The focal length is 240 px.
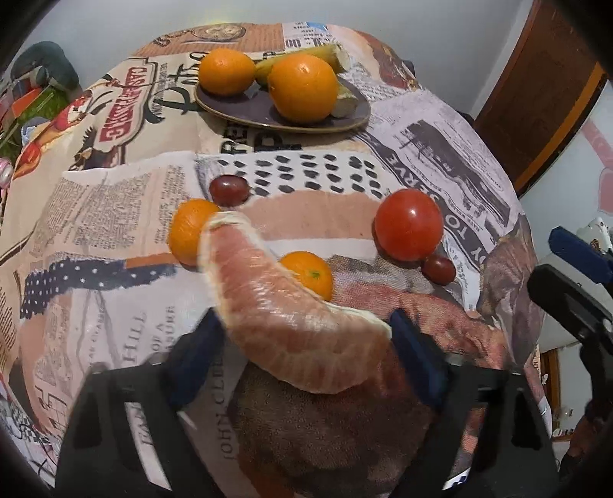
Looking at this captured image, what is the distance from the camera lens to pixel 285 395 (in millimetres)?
95

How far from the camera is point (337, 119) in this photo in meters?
0.208

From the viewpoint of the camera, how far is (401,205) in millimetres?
139

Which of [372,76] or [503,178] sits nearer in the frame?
[503,178]

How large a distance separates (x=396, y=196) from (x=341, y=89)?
5.38 inches

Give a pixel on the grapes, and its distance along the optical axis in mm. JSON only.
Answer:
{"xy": [229, 190], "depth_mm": 146}

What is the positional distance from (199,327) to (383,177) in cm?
17.9

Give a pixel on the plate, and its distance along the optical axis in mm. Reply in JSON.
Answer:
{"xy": [356, 115], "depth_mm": 213}

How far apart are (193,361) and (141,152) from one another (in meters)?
0.193

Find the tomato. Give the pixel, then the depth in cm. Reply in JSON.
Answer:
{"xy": [408, 224], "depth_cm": 13.6}

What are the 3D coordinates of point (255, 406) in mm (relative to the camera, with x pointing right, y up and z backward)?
(-24, -73, -88)

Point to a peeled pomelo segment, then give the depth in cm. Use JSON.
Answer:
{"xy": [284, 303], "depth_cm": 8.9}

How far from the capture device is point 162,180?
0.151 m

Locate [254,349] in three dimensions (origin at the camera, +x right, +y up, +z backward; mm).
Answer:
(-21, -42, -88)

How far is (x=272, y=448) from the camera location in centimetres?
7.5

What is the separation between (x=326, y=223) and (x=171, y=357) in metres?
0.121

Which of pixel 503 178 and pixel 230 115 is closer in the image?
pixel 230 115

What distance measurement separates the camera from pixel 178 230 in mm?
110

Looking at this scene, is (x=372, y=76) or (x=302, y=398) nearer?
(x=302, y=398)

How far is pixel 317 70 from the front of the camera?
153 mm

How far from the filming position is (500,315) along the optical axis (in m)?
0.155
